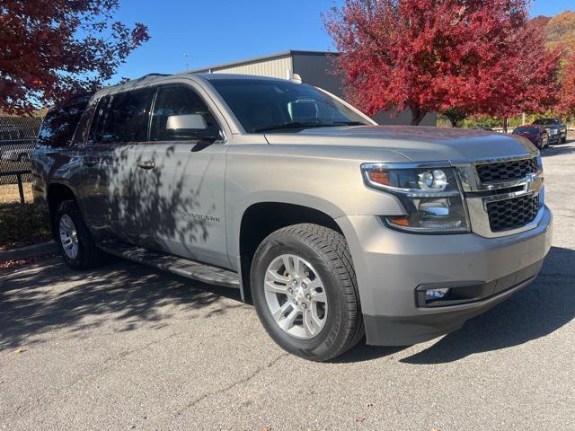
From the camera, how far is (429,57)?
1617 centimetres

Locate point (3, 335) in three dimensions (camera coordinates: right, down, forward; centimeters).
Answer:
(-240, 101, 423)

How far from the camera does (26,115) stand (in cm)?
686

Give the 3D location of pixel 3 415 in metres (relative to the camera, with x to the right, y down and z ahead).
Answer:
(-1.70, 1.19, 2.99)

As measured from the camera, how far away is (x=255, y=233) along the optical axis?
3768 millimetres

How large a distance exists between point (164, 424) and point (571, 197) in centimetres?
882

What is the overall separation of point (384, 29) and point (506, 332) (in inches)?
580

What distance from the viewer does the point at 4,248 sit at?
6.98 meters

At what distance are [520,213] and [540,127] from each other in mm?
26368

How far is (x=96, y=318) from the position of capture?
14.6 feet

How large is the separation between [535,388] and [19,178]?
29.7 feet

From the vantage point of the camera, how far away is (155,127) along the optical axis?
4523 millimetres

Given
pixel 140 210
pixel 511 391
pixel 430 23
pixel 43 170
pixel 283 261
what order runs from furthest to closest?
pixel 430 23
pixel 43 170
pixel 140 210
pixel 283 261
pixel 511 391

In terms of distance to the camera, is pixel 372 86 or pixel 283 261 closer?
pixel 283 261

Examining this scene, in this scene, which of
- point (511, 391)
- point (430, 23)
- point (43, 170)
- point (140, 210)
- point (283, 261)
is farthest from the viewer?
point (430, 23)

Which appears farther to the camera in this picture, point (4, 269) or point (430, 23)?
point (430, 23)

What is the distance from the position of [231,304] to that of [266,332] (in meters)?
0.80

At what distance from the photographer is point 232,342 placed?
3.79 metres

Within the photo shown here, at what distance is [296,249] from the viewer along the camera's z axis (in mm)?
3238

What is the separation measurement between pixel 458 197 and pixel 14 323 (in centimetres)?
393

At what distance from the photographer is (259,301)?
362cm

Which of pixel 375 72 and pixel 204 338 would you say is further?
pixel 375 72

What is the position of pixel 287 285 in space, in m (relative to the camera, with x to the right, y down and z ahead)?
(0.00, 0.48, 3.43)
